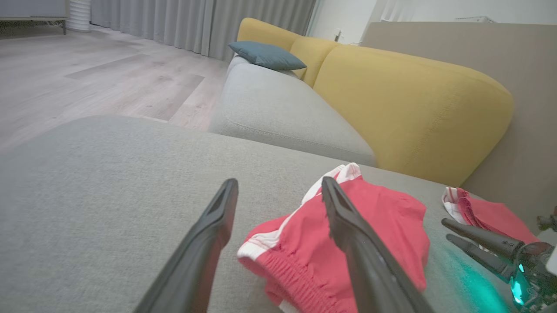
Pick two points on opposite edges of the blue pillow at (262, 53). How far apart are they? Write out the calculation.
Actual size ≈ 65.1 cm
Endpoints: (229, 44), (306, 66)
Apparent size = sqrt((306 - 229)^2 + (66 - 44)^2) = 80 px
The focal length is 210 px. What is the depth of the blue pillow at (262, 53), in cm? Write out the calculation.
Distance from the camera = focal length * actual size / apparent size = 210 * 65.1 / 80 = 170.9 cm
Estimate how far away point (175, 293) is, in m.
0.054
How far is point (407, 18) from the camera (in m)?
1.577
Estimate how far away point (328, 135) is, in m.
0.693
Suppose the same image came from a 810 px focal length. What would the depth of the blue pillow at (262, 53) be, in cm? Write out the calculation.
Distance from the camera = focal length * actual size / apparent size = 810 * 65.1 / 80 = 659.1 cm
